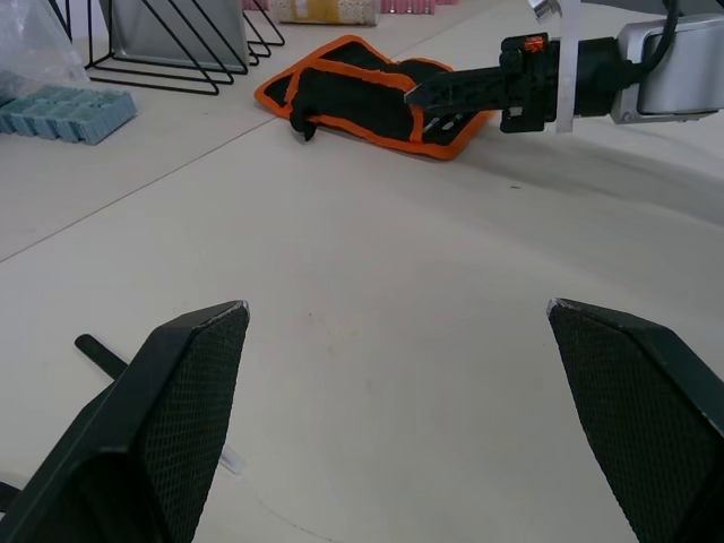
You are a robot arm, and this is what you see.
Depth estimate for the surface at (585, 51), please. Give it in cm. Answer: 26.8 cm.
In three-dimensional space, how far apart are the surface at (585, 51) and the surface at (608, 43) in cm? Answer: 1.4 cm.
Measure the surface at (258, 40) to the surface at (544, 89), straight line. Give it in cm. Answer: 39.0 cm.
What is the depth value of the surface at (467, 95) in cm? Answer: 30.4 cm.
What is the depth value of the surface at (258, 40) in cm? Answer: 53.9 cm.
